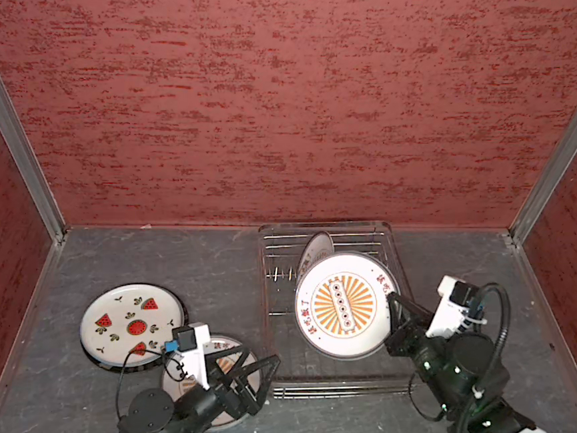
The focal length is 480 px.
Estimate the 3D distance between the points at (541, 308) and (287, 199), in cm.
67.0
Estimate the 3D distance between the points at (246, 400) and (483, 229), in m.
0.903
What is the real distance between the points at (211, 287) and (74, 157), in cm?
43.6
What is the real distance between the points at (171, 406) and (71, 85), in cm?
72.2
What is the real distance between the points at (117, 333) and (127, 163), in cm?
40.3
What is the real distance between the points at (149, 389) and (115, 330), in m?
0.423
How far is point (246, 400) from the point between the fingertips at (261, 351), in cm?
10.3
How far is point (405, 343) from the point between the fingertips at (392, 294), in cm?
10.4
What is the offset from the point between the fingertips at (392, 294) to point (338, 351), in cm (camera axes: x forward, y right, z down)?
1.5, -8.6, 9.6
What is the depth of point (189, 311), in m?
1.078
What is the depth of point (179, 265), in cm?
117.8
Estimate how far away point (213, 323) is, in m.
1.079
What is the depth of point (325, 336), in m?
0.824
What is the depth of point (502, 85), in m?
0.981
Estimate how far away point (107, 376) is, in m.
0.963
